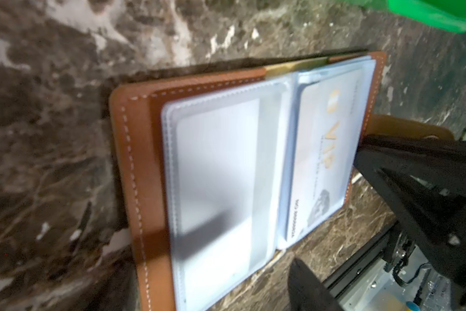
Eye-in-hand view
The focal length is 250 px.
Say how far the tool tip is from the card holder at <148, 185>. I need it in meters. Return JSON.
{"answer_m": 0.041}
